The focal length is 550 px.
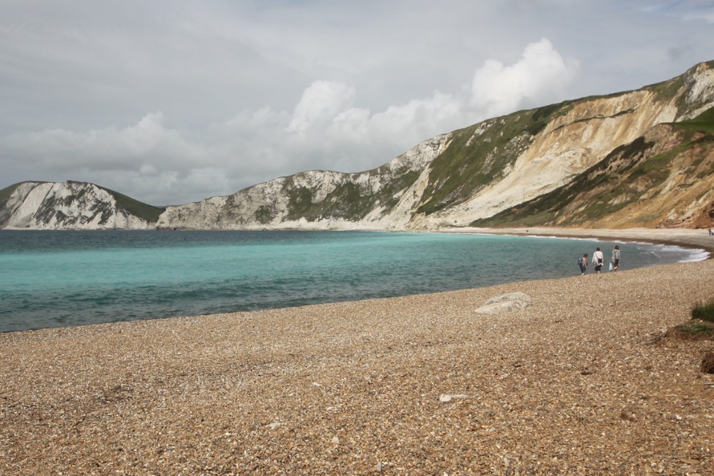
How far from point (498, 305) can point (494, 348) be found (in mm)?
7164

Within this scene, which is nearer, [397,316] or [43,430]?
[43,430]

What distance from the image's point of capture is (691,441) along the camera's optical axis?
7.52 metres

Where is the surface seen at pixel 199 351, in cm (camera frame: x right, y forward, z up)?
(-488, 1640, -352)

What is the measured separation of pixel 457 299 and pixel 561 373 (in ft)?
47.9

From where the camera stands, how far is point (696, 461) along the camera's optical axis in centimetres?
695

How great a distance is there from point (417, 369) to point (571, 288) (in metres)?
16.6

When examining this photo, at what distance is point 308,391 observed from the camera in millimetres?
11196

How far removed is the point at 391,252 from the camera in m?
72.4

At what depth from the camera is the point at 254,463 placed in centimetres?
760

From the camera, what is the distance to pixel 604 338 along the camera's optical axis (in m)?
14.0

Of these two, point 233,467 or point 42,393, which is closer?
point 233,467

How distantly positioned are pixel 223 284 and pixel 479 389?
101 feet

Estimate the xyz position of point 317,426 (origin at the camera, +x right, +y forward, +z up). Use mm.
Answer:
(-674, 8960, -3153)

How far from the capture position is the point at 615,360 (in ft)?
39.0

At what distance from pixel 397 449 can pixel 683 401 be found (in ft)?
15.8

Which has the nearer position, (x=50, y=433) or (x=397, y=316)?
(x=50, y=433)

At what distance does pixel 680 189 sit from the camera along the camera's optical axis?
264 feet

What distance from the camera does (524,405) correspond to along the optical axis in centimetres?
944

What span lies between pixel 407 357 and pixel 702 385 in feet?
20.6

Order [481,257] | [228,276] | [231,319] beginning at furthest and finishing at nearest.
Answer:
[481,257] > [228,276] > [231,319]

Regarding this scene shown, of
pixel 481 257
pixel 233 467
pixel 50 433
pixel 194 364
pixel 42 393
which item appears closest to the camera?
pixel 233 467

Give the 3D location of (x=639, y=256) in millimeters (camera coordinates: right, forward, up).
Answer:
(24564, 50105, -1749)
